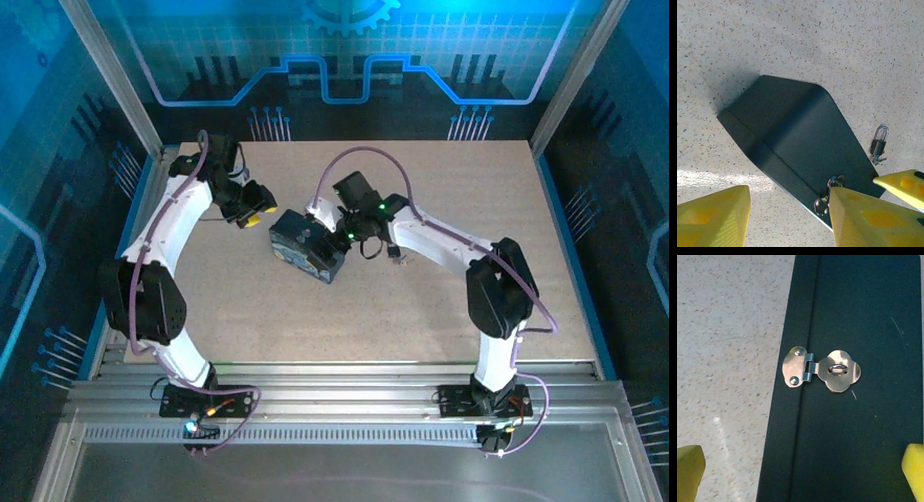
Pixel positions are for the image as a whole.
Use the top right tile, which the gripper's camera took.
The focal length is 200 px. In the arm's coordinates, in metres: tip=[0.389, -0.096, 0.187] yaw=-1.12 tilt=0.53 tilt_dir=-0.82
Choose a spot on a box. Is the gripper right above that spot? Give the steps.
Box: pixel (792, 128)
Spot straight below the gripper: (748, 148)
Error right in the picture: about 0.029 m
Error up in the picture: about 0.012 m
Picture right, in the arm's axes = (cos(yaw), sin(yaw)) = (cos(-1.12), sin(-1.12)) = (0.436, -0.900)
Picture up, in the arm's axes = (-sin(yaw), cos(yaw)) = (0.900, 0.436)
Move = error right * picture right + error up * picture up = 0.029 * (0.436, -0.900) + 0.012 * (0.900, 0.436) = (0.023, -0.021) m
Goal = tip + move = (0.389, -0.096) + (0.023, -0.021) = (0.412, -0.117) m
Length of the move = sqrt(0.023^2 + (-0.021)^2) = 0.031 m
Lined up (within 0.02 m)? 0.031 >= 0.02, so no
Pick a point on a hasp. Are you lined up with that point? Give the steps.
Hasp: pixel (818, 207)
Spot straight below the gripper: (748, 148)
Error right in the picture: about 0.053 m
Error up in the picture: about -0.062 m
Picture right, in the arm's axes = (cos(yaw), sin(yaw)) = (cos(-1.12), sin(-1.12)) = (0.436, -0.900)
Picture up, in the arm's axes = (-sin(yaw), cos(yaw)) = (0.900, 0.436)
Move = error right * picture right + error up * picture up = 0.053 * (0.436, -0.900) + (-0.062) * (0.900, 0.436) = (-0.033, -0.075) m
Goal = tip + move = (0.389, -0.096) + (-0.033, -0.075) = (0.356, -0.171) m
Length of the move = sqrt((-0.033)^2 + (-0.075)^2) = 0.082 m
Lined up (within 0.02 m)? 0.082 >= 0.02, so no
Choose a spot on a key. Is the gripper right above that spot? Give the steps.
Key: pixel (880, 160)
Spot straight below the gripper: (748, 148)
Error right in the picture: about 0.309 m
Error up in the picture: about -0.146 m
Picture right, in the arm's axes = (cos(yaw), sin(yaw)) = (cos(-1.12), sin(-1.12)) = (0.436, -0.900)
Picture up, in the arm's axes = (-sin(yaw), cos(yaw)) = (0.900, 0.436)
Move = error right * picture right + error up * picture up = 0.309 * (0.436, -0.900) + (-0.146) * (0.900, 0.436) = (0.003, -0.342) m
Goal = tip + move = (0.389, -0.096) + (0.003, -0.342) = (0.392, -0.438) m
Length of the move = sqrt(0.003^2 + (-0.342)^2) = 0.342 m
Lined up (within 0.02 m)? 0.342 >= 0.02, so no
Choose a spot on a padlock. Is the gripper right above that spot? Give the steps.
Padlock: pixel (879, 144)
Spot straight below the gripper: (748, 148)
Error right in the picture: about 0.285 m
Error up in the picture: about -0.100 m
Picture right, in the arm's axes = (cos(yaw), sin(yaw)) = (cos(-1.12), sin(-1.12)) = (0.436, -0.900)
Picture up, in the arm's axes = (-sin(yaw), cos(yaw)) = (0.900, 0.436)
Move = error right * picture right + error up * picture up = 0.285 * (0.436, -0.900) + (-0.100) * (0.900, 0.436) = (0.034, -0.300) m
Goal = tip + move = (0.389, -0.096) + (0.034, -0.300) = (0.423, -0.396) m
Length of the move = sqrt(0.034^2 + (-0.300)^2) = 0.302 m
Lined up (within 0.02 m)? 0.302 >= 0.02, so no
